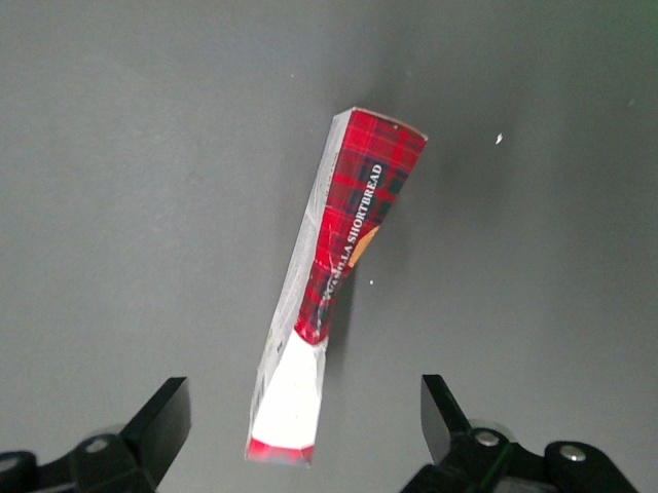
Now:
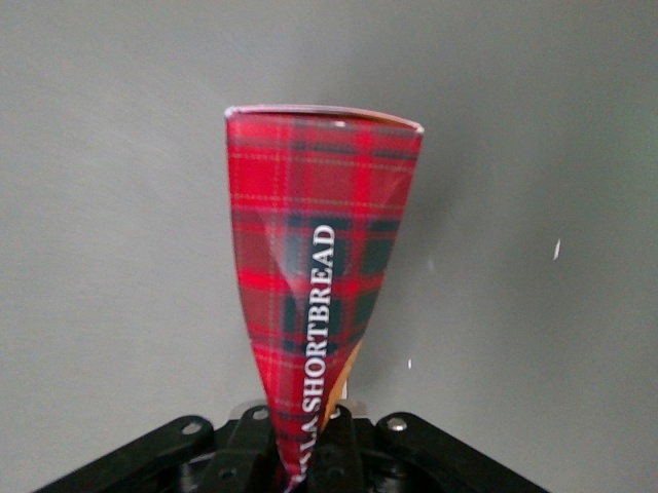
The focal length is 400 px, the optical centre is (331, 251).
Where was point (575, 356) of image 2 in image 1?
[549, 248]
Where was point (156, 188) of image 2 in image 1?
[89, 163]
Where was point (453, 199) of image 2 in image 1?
[376, 112]
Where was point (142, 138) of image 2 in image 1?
[62, 120]
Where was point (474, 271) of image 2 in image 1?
[416, 181]
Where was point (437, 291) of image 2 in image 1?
hidden
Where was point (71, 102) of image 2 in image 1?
out of view
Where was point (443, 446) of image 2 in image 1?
on the gripper
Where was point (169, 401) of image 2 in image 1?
[157, 353]
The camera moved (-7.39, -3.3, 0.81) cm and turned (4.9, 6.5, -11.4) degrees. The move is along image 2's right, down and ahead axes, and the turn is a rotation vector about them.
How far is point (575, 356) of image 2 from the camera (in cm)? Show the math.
Same point in image 1: (549, 248)
Lens distortion: small
Corrected for the turn = (549, 248) rotated by (-4.9, -6.5, 11.4) degrees = (488, 318)
Parallax in x = 488 - 575 = -87 px
Pixels from centre = 488 - 331 = 157 px
Depth = (focal length · move right - pixels from centre · move ahead) / parallax = (400 · (-7.39) - 157 · 0.81) / (-87) = (-2956 - 127.17) / (-87) = -3083.17 / (-87) = 35.4 cm
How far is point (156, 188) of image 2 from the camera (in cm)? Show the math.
Same point in image 1: (89, 163)
Lens distortion: small
Corrected for the turn = (89, 163) rotated by (-4.9, -6.5, 11.4) degrees = (49, 140)
Parallax in x = 49 - 156 = -107 px
Pixels from centre = 49 - 331 = -282 px
Depth = (focal length · move right - pixels from centre · move ahead) / parallax = (400 · (-7.39) - (-282) · 0.81) / (-107) = (-2956 - (-228.42)) / (-107) = -2727.58 / (-107) = 25.5 cm
